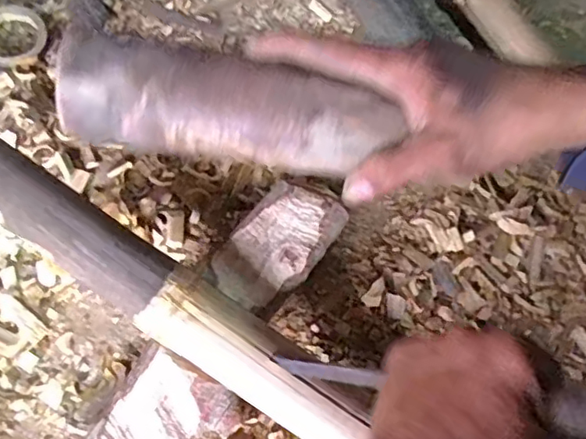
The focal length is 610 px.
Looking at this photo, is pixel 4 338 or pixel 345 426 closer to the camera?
pixel 345 426

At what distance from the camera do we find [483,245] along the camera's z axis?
1.897 ft

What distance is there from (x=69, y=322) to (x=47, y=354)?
3.3cm

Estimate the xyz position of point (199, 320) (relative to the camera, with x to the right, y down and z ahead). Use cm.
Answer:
(-7.0, 7.6, 45.5)

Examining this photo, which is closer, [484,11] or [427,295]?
[427,295]

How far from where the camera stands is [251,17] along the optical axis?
678 millimetres

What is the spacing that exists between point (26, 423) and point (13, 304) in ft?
0.347

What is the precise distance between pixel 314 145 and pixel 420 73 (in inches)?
2.82

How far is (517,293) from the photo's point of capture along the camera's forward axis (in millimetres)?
563

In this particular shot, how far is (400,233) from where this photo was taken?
0.585 m

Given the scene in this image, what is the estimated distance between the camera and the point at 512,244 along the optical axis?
58.2cm

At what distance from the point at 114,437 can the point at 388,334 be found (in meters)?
0.245

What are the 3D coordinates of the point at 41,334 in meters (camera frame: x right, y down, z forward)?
(-0.226, 0.104, 0.541)

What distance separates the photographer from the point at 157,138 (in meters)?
0.356

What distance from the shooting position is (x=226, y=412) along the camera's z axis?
49.4cm

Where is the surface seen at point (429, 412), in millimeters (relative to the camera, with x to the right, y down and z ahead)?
(71, 100, 317)

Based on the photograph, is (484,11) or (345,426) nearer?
(345,426)

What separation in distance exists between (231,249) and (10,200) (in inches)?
7.08

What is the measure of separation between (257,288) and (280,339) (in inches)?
2.25

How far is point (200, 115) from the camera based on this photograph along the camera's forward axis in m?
0.348

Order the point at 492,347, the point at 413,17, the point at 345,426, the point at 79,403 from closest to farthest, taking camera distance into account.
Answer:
the point at 492,347
the point at 345,426
the point at 79,403
the point at 413,17

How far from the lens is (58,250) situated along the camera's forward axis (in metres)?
0.457

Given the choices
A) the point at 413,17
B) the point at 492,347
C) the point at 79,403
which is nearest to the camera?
the point at 492,347
